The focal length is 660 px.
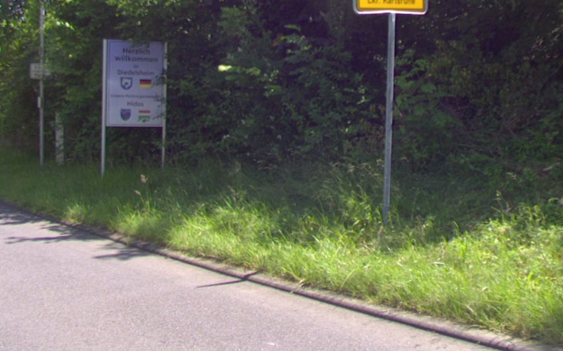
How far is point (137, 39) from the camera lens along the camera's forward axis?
11.2 meters

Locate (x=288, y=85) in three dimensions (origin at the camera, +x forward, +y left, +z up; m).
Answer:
(9.44, -0.09, 1.26)

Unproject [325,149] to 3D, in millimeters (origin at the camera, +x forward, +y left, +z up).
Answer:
(9086, -605, 348)

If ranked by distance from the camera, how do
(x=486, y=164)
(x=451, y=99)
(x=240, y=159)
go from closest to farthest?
(x=486, y=164), (x=451, y=99), (x=240, y=159)

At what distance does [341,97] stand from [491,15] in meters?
3.10

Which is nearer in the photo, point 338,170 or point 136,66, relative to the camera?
point 338,170

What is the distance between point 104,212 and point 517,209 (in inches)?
216

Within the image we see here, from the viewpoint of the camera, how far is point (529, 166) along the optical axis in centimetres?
731

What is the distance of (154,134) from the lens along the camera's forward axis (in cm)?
1217

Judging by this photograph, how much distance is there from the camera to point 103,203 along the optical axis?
10046mm

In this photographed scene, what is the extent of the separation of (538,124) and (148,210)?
17.1 ft

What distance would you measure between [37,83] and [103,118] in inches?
200

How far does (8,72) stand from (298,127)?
13.1 metres

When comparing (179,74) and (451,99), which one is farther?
(179,74)

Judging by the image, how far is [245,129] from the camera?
33.7ft

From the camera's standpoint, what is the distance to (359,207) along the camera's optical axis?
705 cm

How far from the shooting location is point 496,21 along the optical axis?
30.3 feet

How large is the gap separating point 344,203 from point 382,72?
3.00m

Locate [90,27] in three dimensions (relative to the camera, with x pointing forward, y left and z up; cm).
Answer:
(1237, 365, 275)

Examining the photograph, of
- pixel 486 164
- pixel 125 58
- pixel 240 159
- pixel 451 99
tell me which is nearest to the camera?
pixel 486 164

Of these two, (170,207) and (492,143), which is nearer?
(492,143)

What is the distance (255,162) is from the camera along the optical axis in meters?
10.2

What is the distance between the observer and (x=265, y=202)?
819 cm
